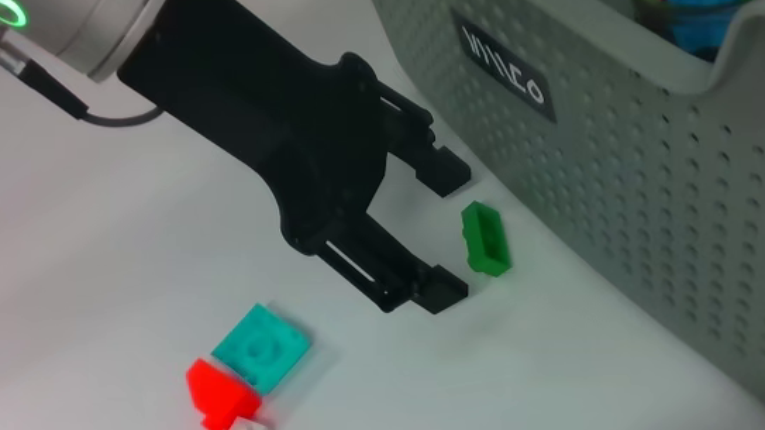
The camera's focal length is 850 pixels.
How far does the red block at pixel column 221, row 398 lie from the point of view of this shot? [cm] The camera is 36.7 cm from the red block at pixel column 221, row 398.
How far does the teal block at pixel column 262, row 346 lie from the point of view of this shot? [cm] The camera is 38.0 cm from the teal block at pixel column 262, row 346.
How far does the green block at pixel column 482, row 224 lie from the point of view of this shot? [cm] The camera is 37.1 cm from the green block at pixel column 482, row 224.
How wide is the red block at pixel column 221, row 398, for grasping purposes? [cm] Best guess: 3.0 cm.
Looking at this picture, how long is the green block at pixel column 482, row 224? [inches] My estimate is 1.3 in.
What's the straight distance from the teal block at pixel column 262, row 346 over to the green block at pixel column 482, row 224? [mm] Estimated: 111 mm.
